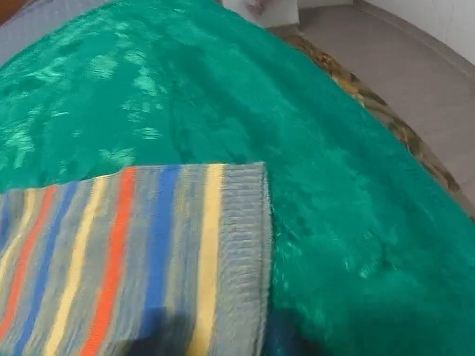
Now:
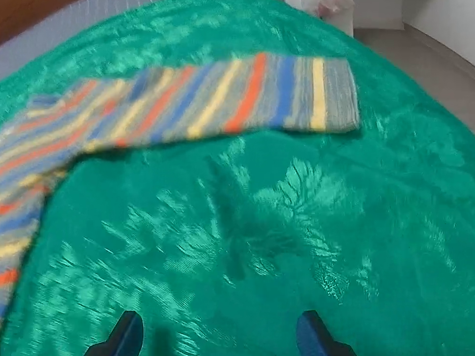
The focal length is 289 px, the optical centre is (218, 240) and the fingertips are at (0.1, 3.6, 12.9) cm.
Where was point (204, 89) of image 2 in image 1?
[60, 250]
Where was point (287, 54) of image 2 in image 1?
[168, 158]
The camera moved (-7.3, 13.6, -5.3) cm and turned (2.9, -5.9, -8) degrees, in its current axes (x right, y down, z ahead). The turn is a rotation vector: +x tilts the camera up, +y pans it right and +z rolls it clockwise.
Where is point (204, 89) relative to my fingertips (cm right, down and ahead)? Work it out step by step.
Same point in image 1: (60, 250)
Lens distortion: too large to triangulate
Estimated depth ≈ 23.2 cm
Right of the camera ≈ -1.2 cm
Down from the camera ≈ -13.4 cm
Offset = (right, down, depth) - fingertips = (-1.2, -13.4, 23.2) - (0.1, 3.6, 12.9) = (-1.3, -17.0, 10.3) cm
Would the fingertips close on that exact spot? no
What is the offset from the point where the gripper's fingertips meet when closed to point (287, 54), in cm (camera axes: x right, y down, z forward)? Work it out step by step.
Same point in image 1: (168, 158)
Lens distortion: too large to triangulate
Estimated depth ≈ 23.6 cm
Right of the camera ≈ 6.8 cm
Down from the camera ≈ -18.4 cm
Offset = (right, down, depth) - fingertips = (6.8, -18.4, 23.6) - (0.1, 3.6, 12.9) = (6.7, -22.0, 10.7) cm
Would the fingertips close on that exact spot? no
